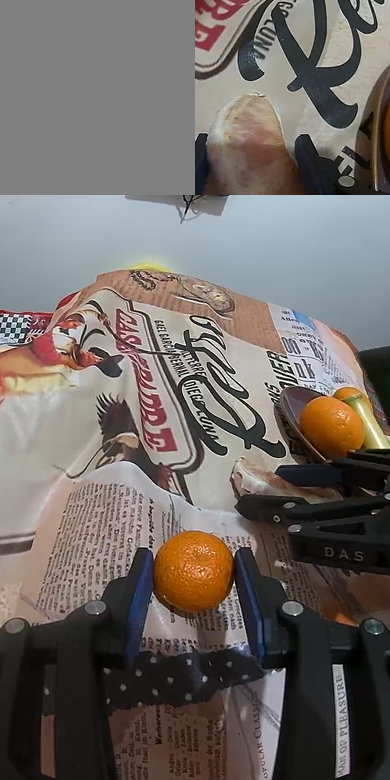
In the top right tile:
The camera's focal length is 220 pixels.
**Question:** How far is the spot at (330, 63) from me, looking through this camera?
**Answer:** 14.6 centimeters

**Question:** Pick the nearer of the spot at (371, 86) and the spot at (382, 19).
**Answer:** The spot at (371, 86)

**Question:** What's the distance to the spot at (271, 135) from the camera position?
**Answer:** 11.2 centimeters

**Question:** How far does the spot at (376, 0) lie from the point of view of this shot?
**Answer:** 19.3 centimeters

